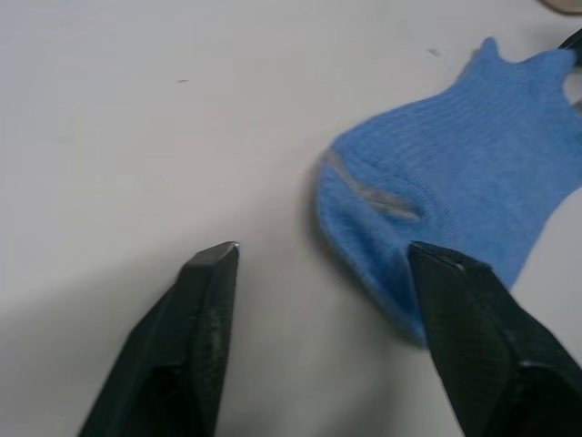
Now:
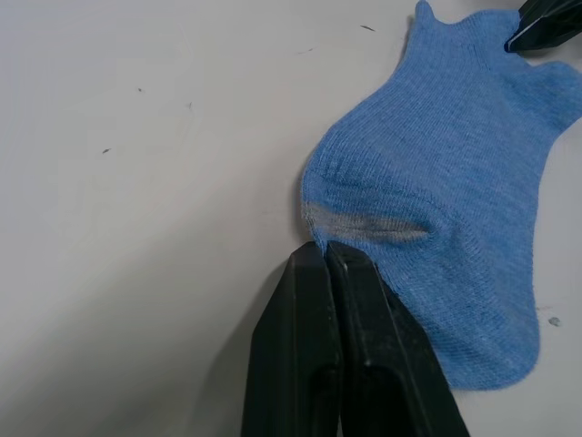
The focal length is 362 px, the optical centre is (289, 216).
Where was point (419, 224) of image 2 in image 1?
[415, 208]
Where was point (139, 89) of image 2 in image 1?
[219, 46]
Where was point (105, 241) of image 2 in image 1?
[156, 149]
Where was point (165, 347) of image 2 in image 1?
[175, 239]
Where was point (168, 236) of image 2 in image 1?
[205, 160]
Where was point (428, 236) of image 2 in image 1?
[419, 220]
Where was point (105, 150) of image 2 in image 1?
[178, 84]
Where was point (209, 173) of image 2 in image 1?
[253, 125]
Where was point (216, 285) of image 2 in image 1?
[230, 208]
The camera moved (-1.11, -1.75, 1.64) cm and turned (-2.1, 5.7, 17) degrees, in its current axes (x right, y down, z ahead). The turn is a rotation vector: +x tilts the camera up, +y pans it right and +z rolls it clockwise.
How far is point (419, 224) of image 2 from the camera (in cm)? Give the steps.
In image 1: (415, 208)
Lens distortion: small
Without the rotation = (415, 208) rotated by (2.1, -5.7, -17) degrees = (367, 165)
Parallax in y = 165 - 224 = -59 px
Pixels from centre = 165 - 216 = -51 px
Depth = (focal length × move down - pixels from centre × move ahead) / parallax = (362 × (-1.75) - (-51) × 1.64) / (-59) = (-633.5 - (-83.64)) / (-59) = -549.86 / (-59) = 9.3 cm
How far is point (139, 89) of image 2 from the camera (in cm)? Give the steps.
In image 1: (219, 46)
Lens distortion: small
Without the rotation = (219, 46) rotated by (2.1, -5.7, -17) degrees = (128, 59)
Parallax in y = 59 - 89 = -30 px
Pixels from centre = 59 - 216 = -157 px
Depth = (focal length × move down - pixels from centre × move ahead) / parallax = (362 × (-1.75) - (-157) × 1.64) / (-30) = (-633.5 - (-257.48)) / (-30) = -376.02 / (-30) = 12.5 cm
